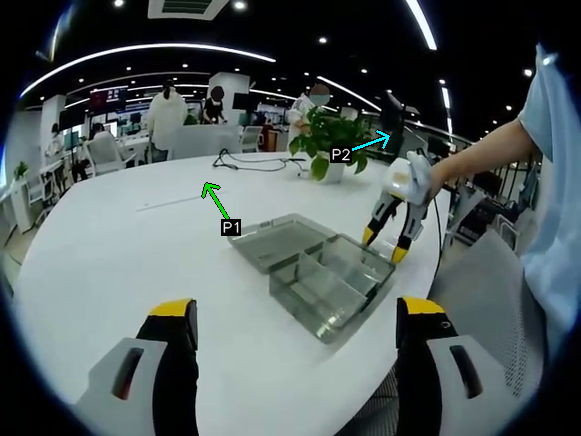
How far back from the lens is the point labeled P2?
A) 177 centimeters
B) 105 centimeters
A
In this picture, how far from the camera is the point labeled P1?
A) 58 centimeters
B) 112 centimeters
A
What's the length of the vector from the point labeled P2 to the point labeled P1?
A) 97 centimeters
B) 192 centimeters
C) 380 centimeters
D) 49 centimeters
B
